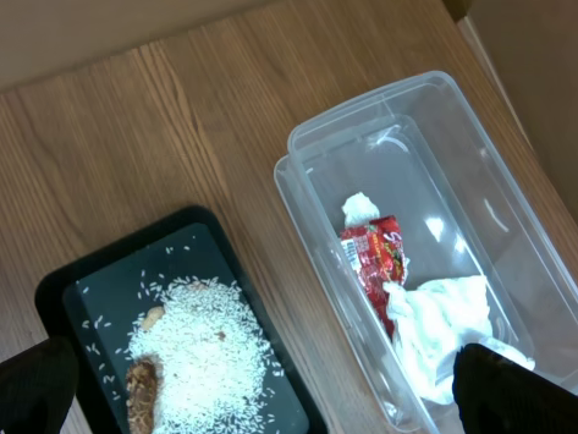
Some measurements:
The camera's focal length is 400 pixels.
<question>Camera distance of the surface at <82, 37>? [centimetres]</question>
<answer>41.0 centimeters.</answer>
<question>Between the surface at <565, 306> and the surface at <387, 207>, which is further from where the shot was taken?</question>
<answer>The surface at <387, 207>, I'd say.</answer>
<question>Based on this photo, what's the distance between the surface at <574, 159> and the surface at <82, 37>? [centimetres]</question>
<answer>~58.5 centimeters</answer>
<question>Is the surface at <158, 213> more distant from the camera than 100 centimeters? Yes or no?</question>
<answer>No</answer>
